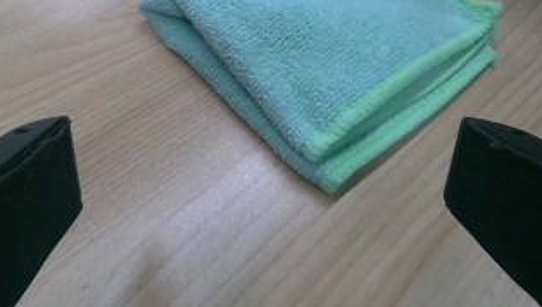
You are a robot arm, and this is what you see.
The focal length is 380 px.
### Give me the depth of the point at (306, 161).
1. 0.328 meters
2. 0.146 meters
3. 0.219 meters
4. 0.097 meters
2. 0.146 meters

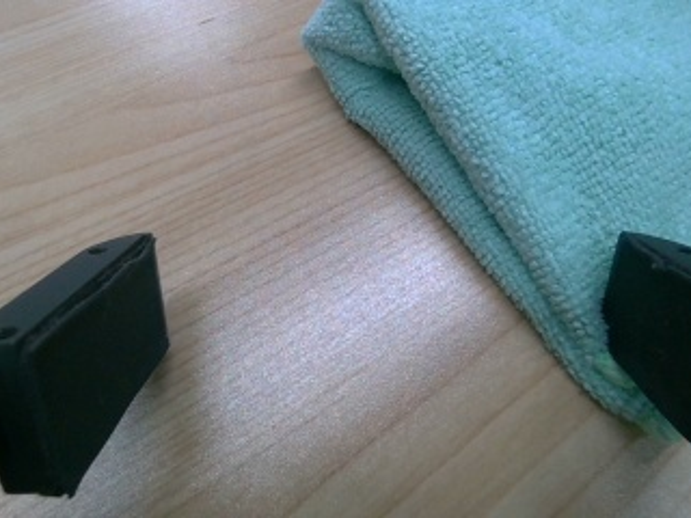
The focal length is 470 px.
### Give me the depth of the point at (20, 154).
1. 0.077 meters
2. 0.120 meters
2. 0.120 meters

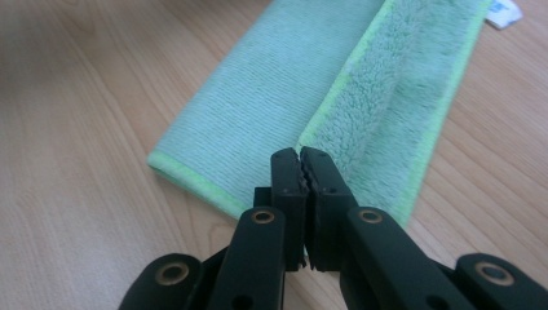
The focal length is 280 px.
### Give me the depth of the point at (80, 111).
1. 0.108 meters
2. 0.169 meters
2. 0.169 meters

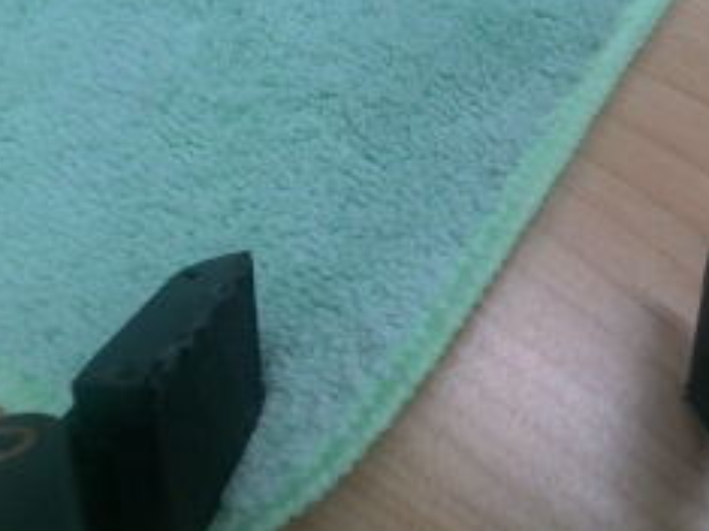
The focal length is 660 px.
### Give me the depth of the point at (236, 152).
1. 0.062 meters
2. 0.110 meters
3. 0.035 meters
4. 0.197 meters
2. 0.110 meters

